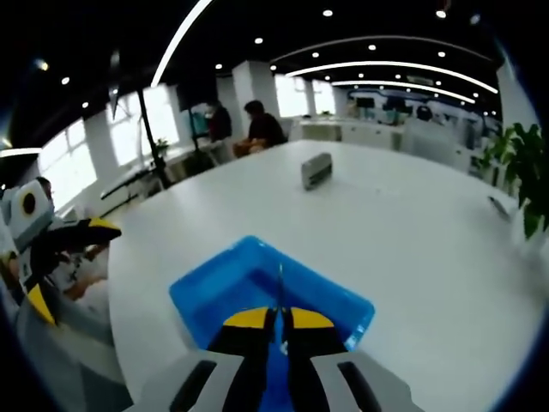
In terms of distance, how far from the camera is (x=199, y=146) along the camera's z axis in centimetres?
191.7

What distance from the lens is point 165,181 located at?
2.746 feet

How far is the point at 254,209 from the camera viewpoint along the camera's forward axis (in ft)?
1.301

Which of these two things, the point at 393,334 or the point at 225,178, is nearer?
the point at 393,334

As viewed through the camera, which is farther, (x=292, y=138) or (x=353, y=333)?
(x=292, y=138)

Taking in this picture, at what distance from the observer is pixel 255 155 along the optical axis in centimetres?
87.3

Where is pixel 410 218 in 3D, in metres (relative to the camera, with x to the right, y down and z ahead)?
(0.266, -0.001, 0.293)

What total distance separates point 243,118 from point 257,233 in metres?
4.182

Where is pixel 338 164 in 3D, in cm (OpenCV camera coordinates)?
(21.8, -19.5, 60.3)

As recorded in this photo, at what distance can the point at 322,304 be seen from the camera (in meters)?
0.162

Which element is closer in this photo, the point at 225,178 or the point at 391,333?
the point at 391,333

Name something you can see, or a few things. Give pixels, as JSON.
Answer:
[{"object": "slim metal tweezers", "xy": [280, 287]}]

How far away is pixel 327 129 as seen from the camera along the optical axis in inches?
108.28

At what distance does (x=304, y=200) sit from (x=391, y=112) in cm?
481.7

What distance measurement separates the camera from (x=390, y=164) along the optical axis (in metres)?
0.581

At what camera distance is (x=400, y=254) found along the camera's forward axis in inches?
8.89

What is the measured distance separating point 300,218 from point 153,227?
14.43 inches

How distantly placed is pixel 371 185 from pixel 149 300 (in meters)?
0.535
